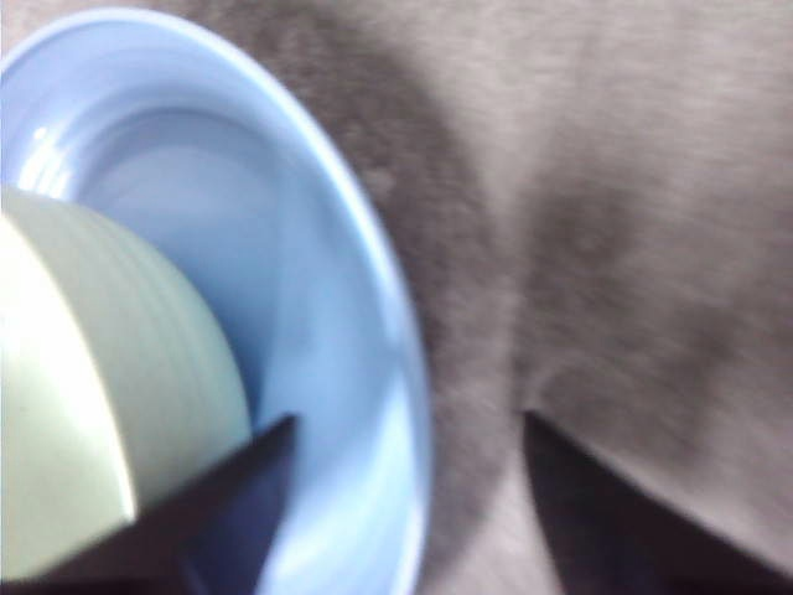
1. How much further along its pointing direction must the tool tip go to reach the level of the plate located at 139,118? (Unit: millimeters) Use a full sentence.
Depth-wise, along the approach, the plate located at 139,118 lies in front of the fingers by 66 millimeters.
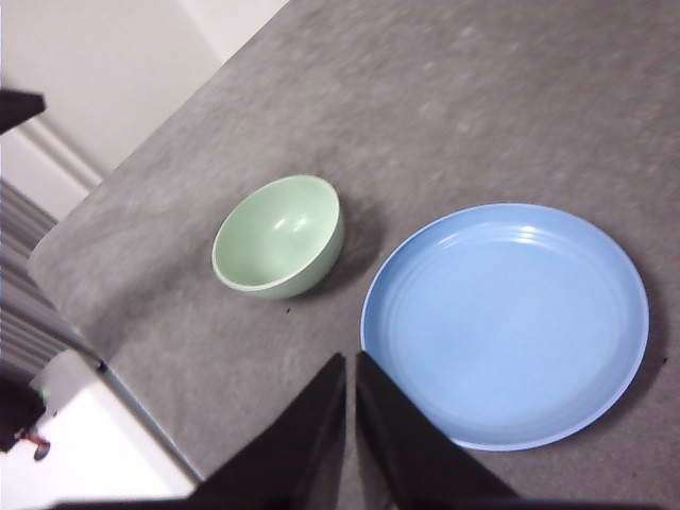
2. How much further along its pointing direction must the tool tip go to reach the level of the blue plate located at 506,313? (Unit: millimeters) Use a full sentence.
Depth-wise, along the approach, the blue plate located at 506,313 lies in front of the fingers by 221 millimeters.
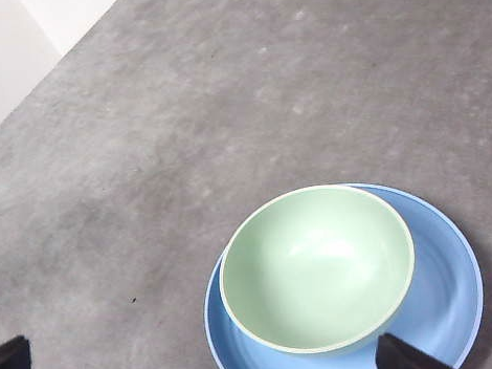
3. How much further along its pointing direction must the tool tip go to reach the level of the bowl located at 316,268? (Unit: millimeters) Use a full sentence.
Depth-wise, along the approach, the bowl located at 316,268 lies in front of the fingers by 248 millimeters.
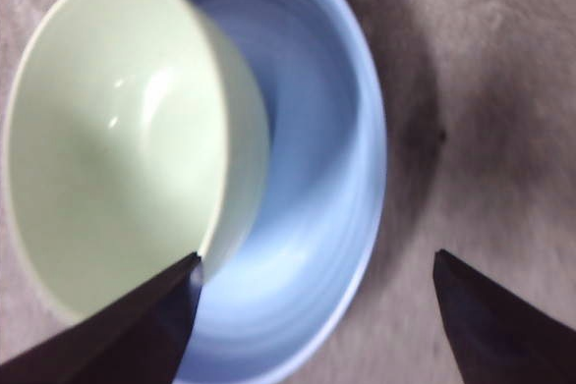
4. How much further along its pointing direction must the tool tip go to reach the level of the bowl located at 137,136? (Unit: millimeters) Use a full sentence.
Depth-wise, along the approach, the bowl located at 137,136 lies in front of the fingers by 116 millimeters.
